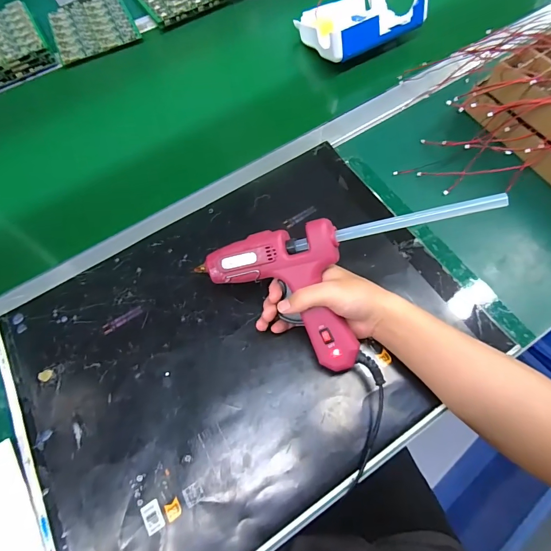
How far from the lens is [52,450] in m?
0.383

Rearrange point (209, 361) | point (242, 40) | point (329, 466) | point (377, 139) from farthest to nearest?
point (242, 40), point (377, 139), point (209, 361), point (329, 466)

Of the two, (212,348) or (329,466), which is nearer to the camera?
(329,466)

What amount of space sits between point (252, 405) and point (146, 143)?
82.8 centimetres

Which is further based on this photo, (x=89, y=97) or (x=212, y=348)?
(x=89, y=97)

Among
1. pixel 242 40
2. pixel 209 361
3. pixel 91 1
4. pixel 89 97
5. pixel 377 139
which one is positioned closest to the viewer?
pixel 209 361

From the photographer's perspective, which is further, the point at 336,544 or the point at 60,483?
the point at 336,544

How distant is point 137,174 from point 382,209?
76.3 cm

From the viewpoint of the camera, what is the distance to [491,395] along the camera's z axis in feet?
1.081

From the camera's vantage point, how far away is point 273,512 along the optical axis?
0.349m

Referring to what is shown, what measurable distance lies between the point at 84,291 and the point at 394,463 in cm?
47.8

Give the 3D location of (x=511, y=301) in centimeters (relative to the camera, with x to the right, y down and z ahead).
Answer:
(27.7, 2.8, 41.3)

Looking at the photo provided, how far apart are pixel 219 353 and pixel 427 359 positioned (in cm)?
21.8

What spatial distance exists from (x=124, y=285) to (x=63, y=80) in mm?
638

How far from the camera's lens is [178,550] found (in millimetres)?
349

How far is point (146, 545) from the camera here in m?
0.350

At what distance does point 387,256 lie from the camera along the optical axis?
43.5 cm

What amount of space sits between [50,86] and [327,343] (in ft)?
2.783

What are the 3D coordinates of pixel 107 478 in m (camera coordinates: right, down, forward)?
(-0.166, 0.197, 0.370)

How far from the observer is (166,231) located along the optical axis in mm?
456

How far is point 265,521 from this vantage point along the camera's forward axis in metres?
0.347

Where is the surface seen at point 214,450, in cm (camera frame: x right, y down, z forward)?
(-6.1, 17.4, 37.4)

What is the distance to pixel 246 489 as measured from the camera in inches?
14.06
